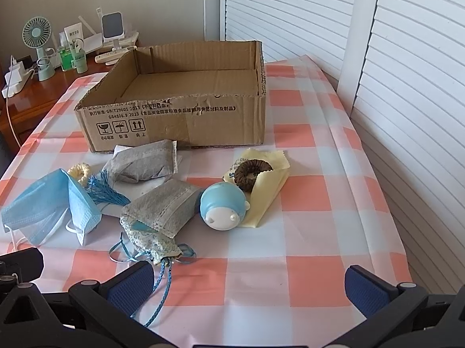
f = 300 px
Question: In the photo, does the cardboard box near (132, 113) lie right or left of the yellow cloth near (270, 181)?
Answer: Left.

Question: Can you tell me if the cardboard box near (132, 113) is right or left of the dark brown scrunchie in this shot?
Answer: Left.

Question: To get the cardboard box near (132, 113) to the yellow cloth near (270, 181), which way does it have to go in the frame: down or up?
Answer: Down.

Question: Is the light blue squishy toy less than 0.09 m in width?
Answer: Yes.

Question: Moving the light blue squishy toy horizontally to reach the cardboard box near (132, 113): right or left?
Answer: Left.

Question: which way does the dark brown scrunchie move in the image to get to the cardboard box near (132, 113), up or down?
Answer: Up.

